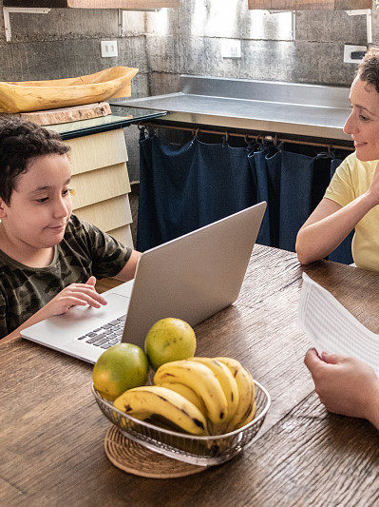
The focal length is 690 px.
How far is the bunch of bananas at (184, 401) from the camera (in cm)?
89.9
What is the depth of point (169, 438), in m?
0.91
